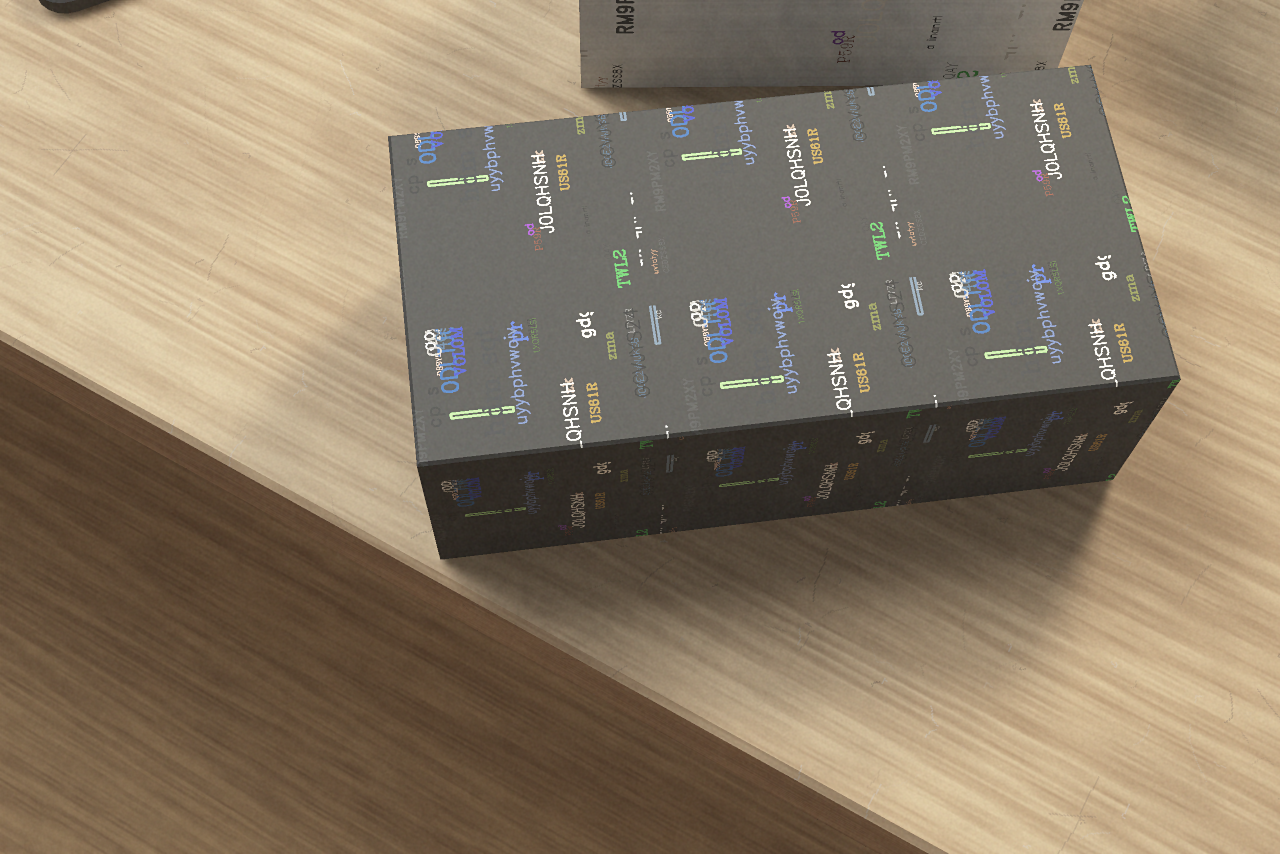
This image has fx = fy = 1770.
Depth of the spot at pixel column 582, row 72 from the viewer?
21 inches.

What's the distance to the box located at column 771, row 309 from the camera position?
17 inches.

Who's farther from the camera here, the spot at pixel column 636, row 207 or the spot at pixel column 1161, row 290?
The spot at pixel column 1161, row 290.

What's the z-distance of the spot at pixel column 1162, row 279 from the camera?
20 inches.

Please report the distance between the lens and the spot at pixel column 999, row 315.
17 inches.

